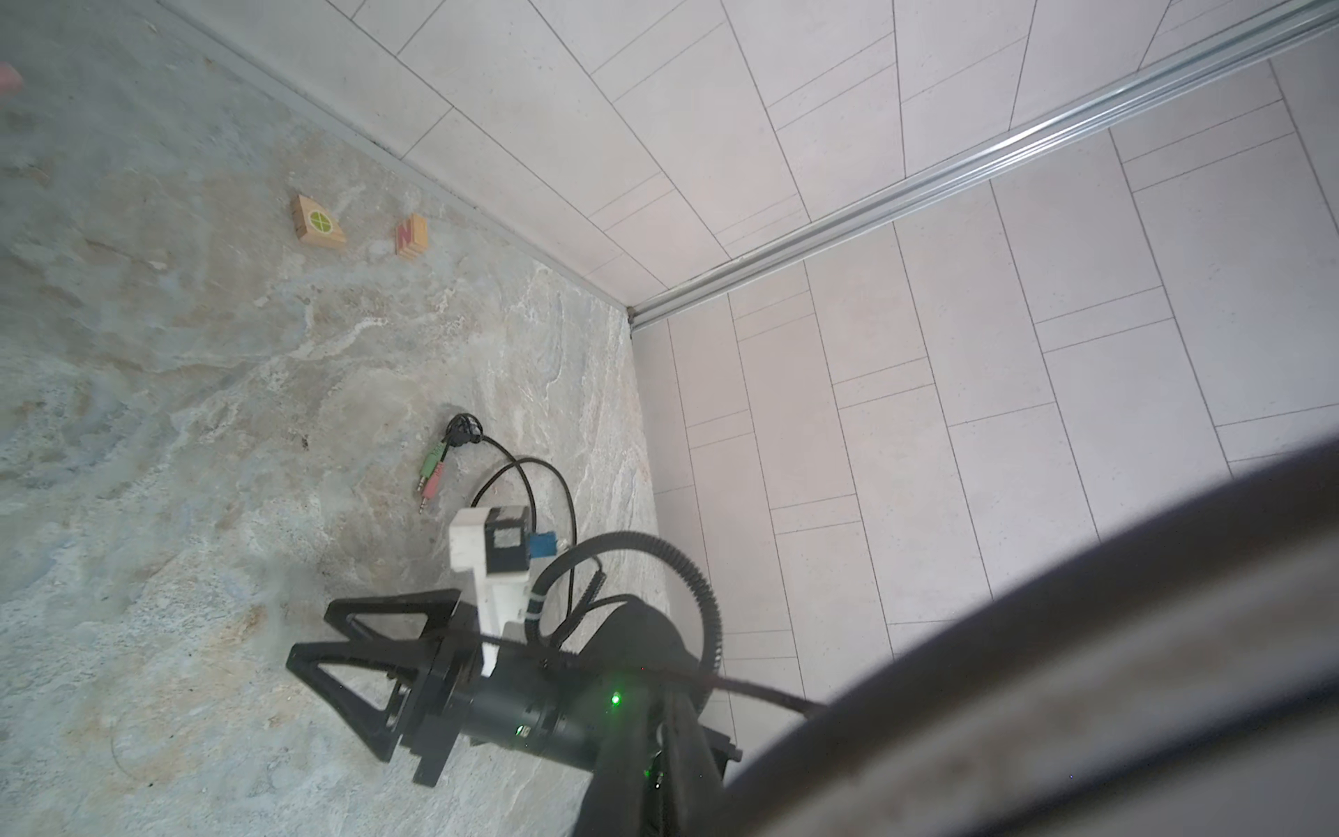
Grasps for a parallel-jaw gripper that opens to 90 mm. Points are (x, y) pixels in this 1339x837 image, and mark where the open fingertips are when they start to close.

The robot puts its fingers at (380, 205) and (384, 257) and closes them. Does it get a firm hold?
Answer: No

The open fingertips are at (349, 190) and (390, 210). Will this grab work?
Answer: No

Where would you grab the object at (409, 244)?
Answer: [[374, 232], [432, 248]]

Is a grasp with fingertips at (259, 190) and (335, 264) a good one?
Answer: No

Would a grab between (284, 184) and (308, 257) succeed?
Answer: Yes

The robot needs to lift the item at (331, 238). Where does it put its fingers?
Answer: [[276, 188], [349, 259]]

